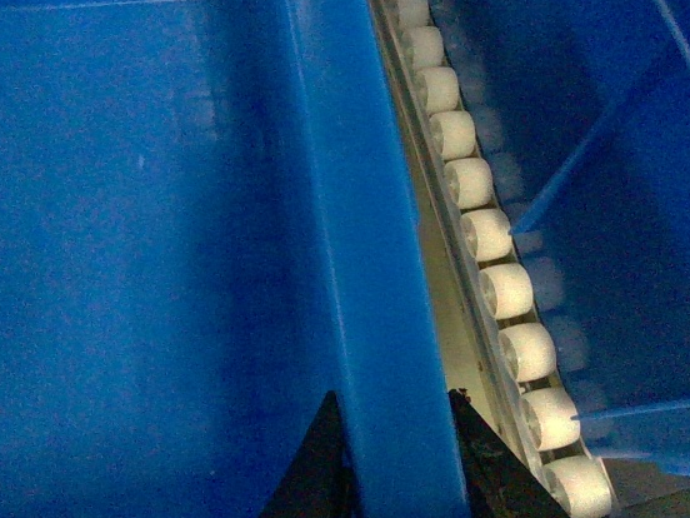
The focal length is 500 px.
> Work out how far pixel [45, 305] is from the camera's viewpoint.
Somewhere near 0.228 m.
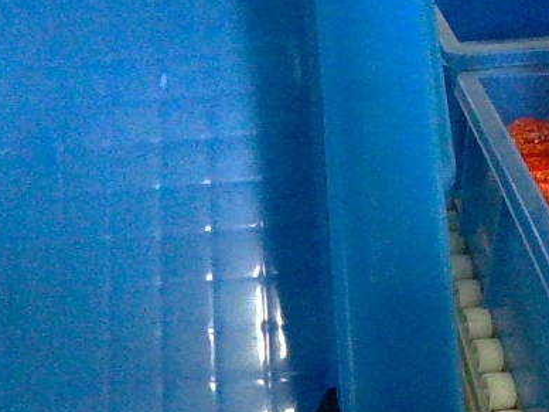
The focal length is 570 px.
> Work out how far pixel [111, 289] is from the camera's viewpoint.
Somewhere near 0.237 m.
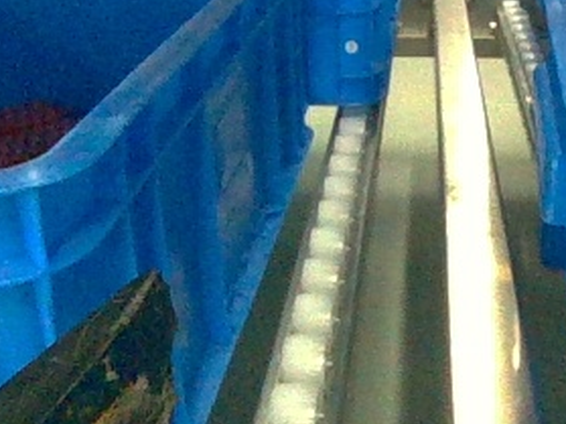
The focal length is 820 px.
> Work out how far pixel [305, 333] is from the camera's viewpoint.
Somewhere near 0.455 m.
